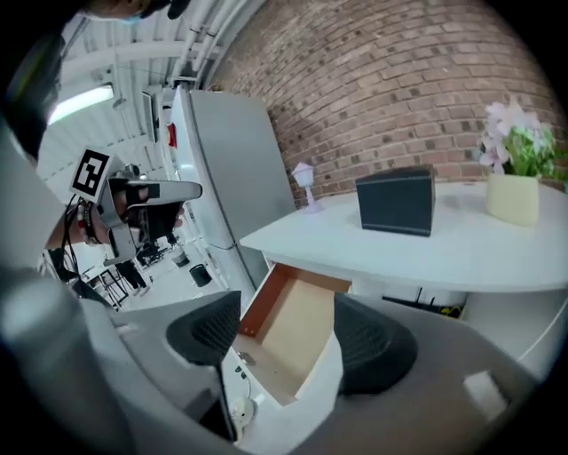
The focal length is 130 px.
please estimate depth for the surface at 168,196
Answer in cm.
15.0 centimeters
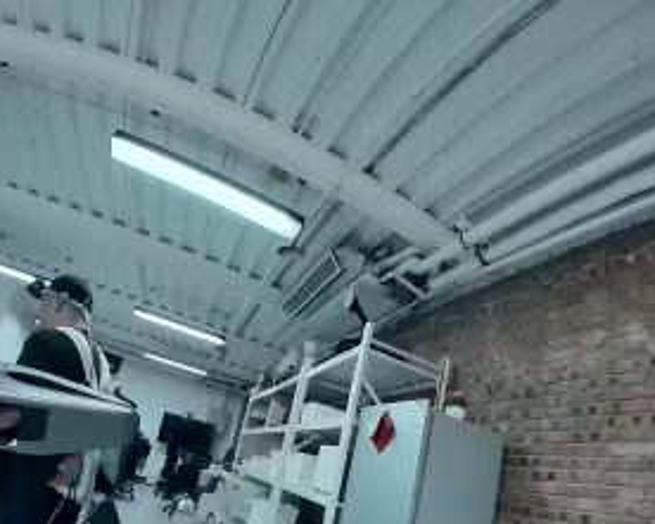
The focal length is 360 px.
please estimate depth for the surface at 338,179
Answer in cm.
221.1 centimeters
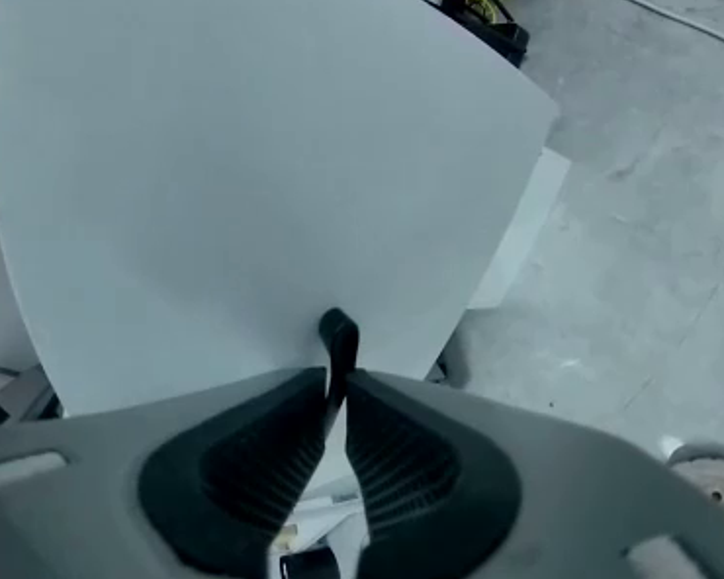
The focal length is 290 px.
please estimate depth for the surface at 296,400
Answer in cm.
9.1 centimeters
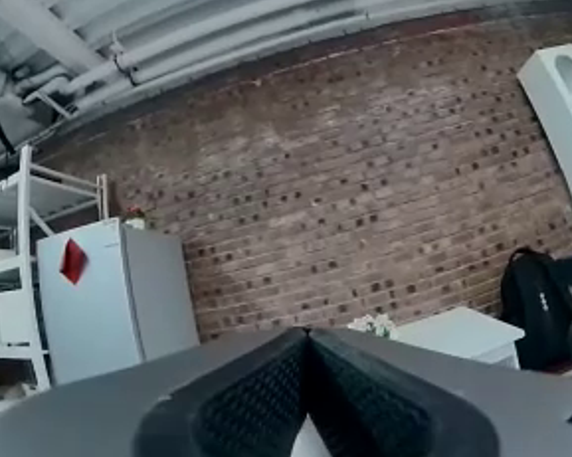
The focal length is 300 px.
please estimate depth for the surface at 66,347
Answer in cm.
117.3 centimeters
